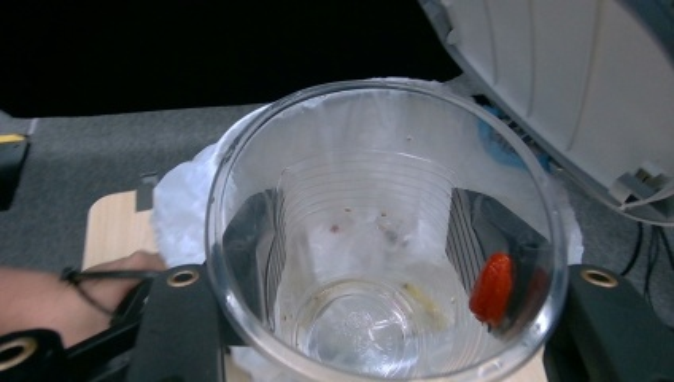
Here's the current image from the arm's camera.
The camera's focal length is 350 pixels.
Query: Need depth of pixel x=134, y=298 from the camera. Answer in feet. Answer in JSON.
Result: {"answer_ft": 0.8}
Query: Need the closer of pixel x=487, y=26 and pixel x=652, y=237 to the camera. Answer in JSON.
Result: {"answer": "pixel x=487, y=26"}
Query: What's the depth to pixel x=151, y=163? Answer in feet. Answer in JSON.
Result: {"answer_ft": 4.1}
